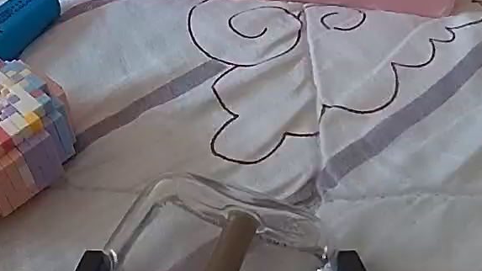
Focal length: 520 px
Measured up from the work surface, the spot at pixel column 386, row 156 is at 0.000m.
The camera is 0.112m above the work surface.
